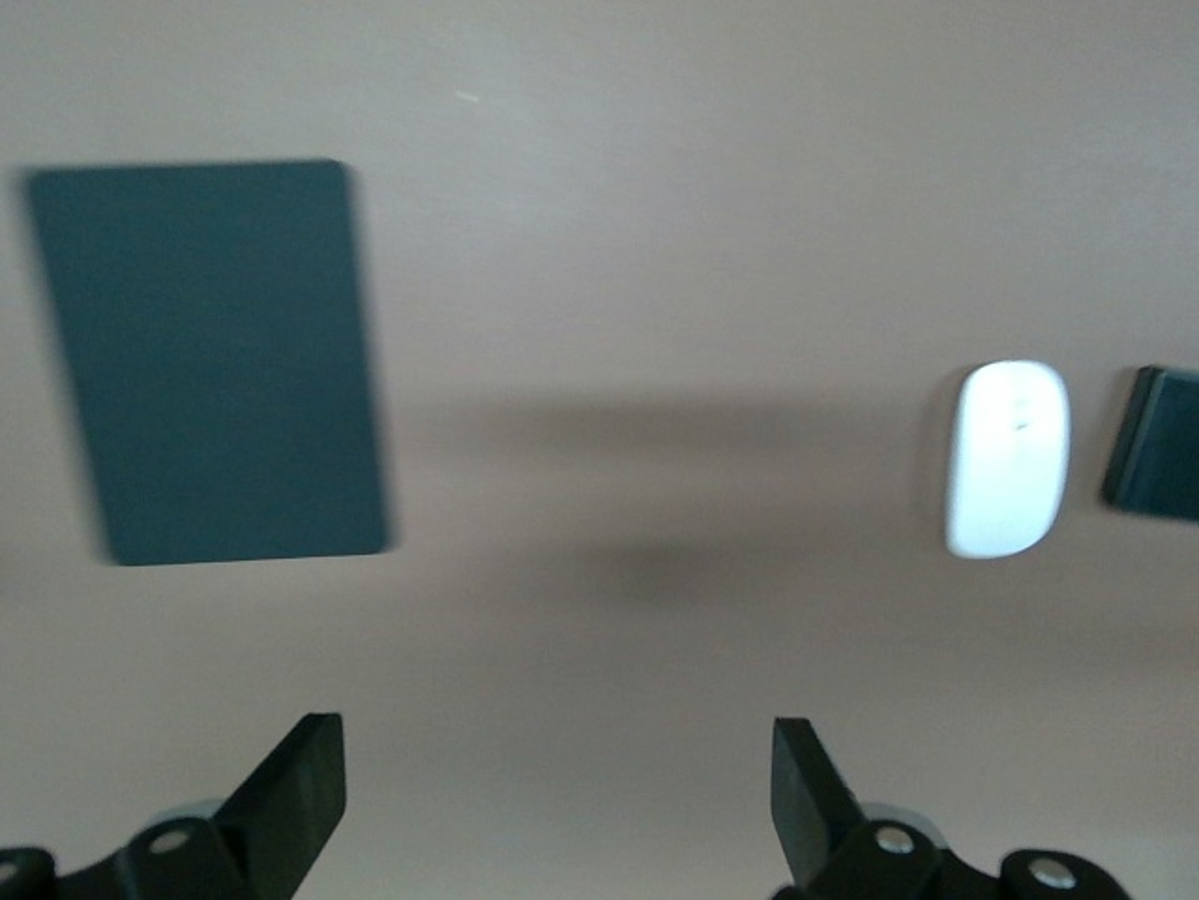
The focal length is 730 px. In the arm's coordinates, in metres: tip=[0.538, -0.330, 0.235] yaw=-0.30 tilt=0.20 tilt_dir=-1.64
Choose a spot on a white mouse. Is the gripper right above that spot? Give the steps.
White mouse: pixel (1008, 458)
Where the gripper would land: (565, 447)
Gap right in the picture ~ 0.242 m
Gap up in the picture ~ -0.007 m
Picture right, in the arm's axes = (cos(yaw), sin(yaw)) = (cos(-0.30), sin(-0.30)) = (0.955, -0.296)
Picture up, in the arm's axes = (-sin(yaw), cos(yaw)) = (0.296, 0.955)
Move = gap right * picture right + gap up * picture up = 0.242 * (0.955, -0.296) + (-0.007) * (0.296, 0.955) = (0.229, -0.078) m
New position = tip + move = (0.538, -0.330) + (0.229, -0.078) = (0.767, -0.408) m
Length of the move = sqrt(0.229**2 + (-0.078)**2) = 0.242 m
Lined up (within 0.02 m)? 0.242 >= 0.02, so no
